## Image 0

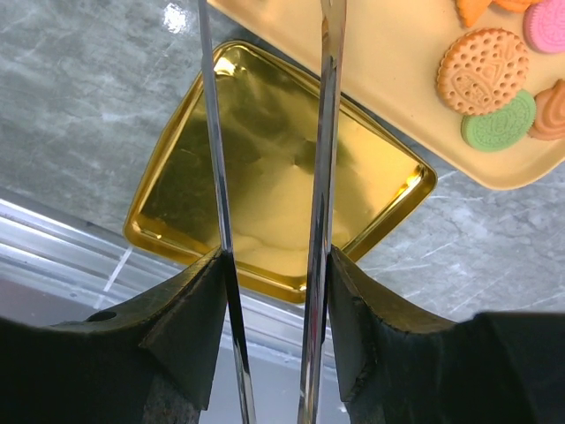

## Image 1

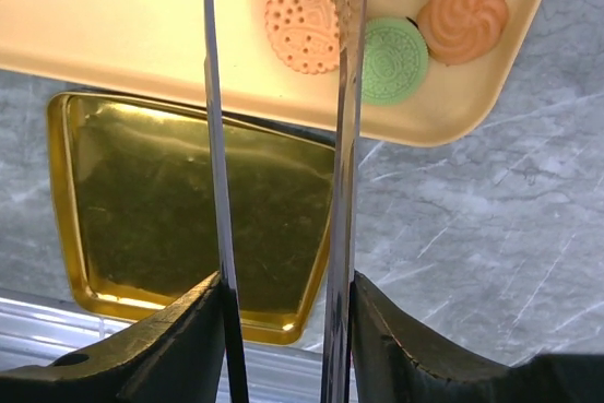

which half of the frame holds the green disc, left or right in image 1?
Right.
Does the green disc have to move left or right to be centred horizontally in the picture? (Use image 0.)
Left.
